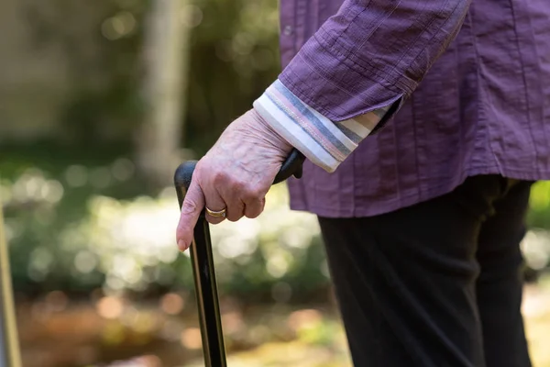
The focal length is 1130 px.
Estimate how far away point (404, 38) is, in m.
1.06
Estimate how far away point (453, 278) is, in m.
1.19
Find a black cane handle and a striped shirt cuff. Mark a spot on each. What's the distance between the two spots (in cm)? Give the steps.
Black cane handle: at (280, 177), depth ≈ 108.9 cm
Striped shirt cuff: at (313, 127), depth ≈ 107.9 cm
Difference in the image plane ≈ 5.8 cm
Depth difference = 108.9 - 107.9 = 1.0 cm
Total distance = √(difference in the image plane² + depth difference²) = √(5.8² + 1.0²) = 5.9 cm
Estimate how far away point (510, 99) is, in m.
1.17
